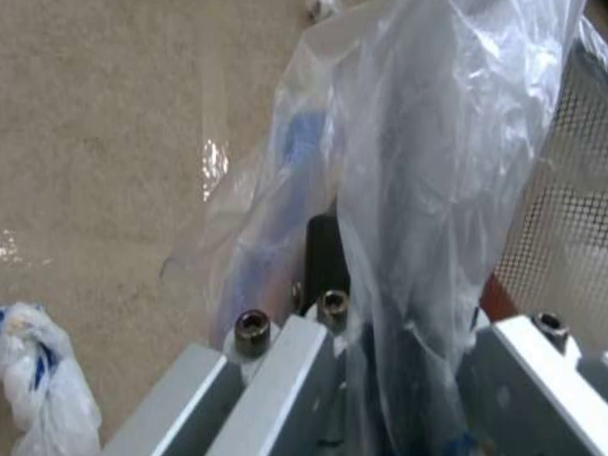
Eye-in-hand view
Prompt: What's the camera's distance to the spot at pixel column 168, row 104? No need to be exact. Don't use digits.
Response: Sixty-six centimetres

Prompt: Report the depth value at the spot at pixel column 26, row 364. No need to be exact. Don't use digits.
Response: Forty-one centimetres

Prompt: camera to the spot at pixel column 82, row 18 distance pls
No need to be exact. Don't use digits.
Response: Sixty-six centimetres

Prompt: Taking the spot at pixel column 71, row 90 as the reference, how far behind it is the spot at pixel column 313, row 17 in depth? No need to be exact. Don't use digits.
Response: Thirty-two centimetres

